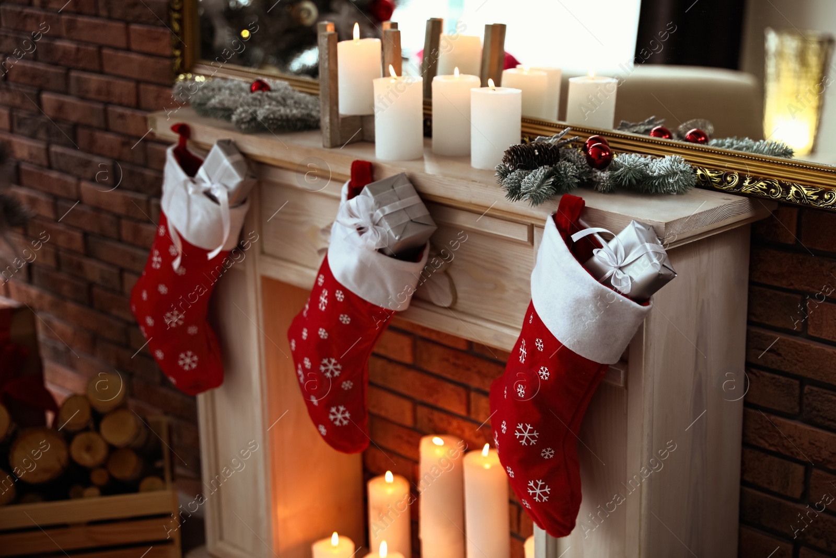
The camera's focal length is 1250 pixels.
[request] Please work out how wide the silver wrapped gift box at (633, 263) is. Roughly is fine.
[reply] Approx. 0.1 m
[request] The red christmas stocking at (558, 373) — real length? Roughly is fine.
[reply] Approx. 0.4 m
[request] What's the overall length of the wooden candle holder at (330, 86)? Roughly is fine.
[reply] Approx. 0.2 m
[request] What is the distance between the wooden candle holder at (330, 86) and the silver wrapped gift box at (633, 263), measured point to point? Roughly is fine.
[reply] Approx. 0.6 m
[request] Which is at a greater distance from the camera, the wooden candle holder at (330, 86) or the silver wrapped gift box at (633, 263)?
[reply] The wooden candle holder
